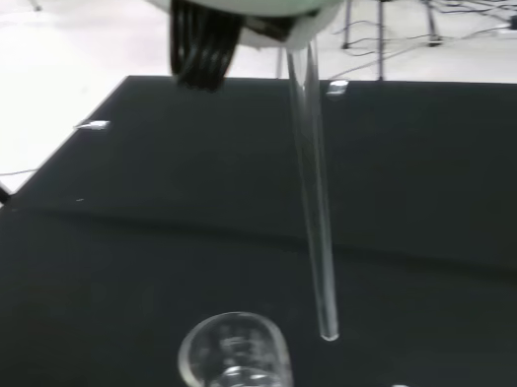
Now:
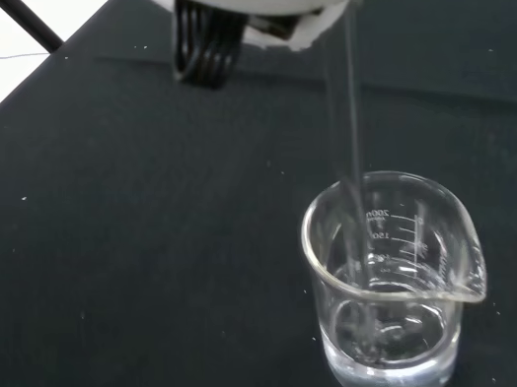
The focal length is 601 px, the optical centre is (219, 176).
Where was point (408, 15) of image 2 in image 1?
[278, 174]
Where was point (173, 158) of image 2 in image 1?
[99, 294]
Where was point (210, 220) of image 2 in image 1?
[127, 344]
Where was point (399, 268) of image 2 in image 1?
[250, 375]
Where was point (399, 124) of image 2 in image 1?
[266, 262]
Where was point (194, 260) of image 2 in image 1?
[114, 377]
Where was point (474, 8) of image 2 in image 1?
[323, 170]
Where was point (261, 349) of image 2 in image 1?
out of view
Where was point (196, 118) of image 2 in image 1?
[118, 260]
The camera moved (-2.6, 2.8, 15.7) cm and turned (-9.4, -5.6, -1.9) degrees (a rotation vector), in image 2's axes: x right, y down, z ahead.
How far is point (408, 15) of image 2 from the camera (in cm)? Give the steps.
Same point in image 1: (278, 174)
Lens distortion: small
With the camera's turn undone = (278, 174) rotated by (9.4, 5.6, 1.9) degrees = (341, 77)
Shift in x = 341 - 408 = -67 px
Pixels from centre = 341 - 219 = 122 px
Depth = (focal length · move right - pixels from centre · move ahead) / shift = (601 · (-2.6) - 122 · 15.7) / (-67) = (-1562.6 - 1915.4) / (-67) = -3478 / (-67) = 51.9 cm
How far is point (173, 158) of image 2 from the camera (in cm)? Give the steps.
Same point in image 1: (99, 294)
Lens distortion: small
With the camera's turn undone = (99, 294) rotated by (9.4, 5.6, 1.9) degrees = (159, 190)
Shift in y = 190 - 158 = 32 px
Pixels from centre = 190 - 176 = 14 px
Depth = (focal length · move down - pixels from centre · move ahead) / shift = (601 · 2.8 - 14 · 15.7) / 32 = (1682.8 - 219.8) / 32 = 1463 / 32 = 45.7 cm
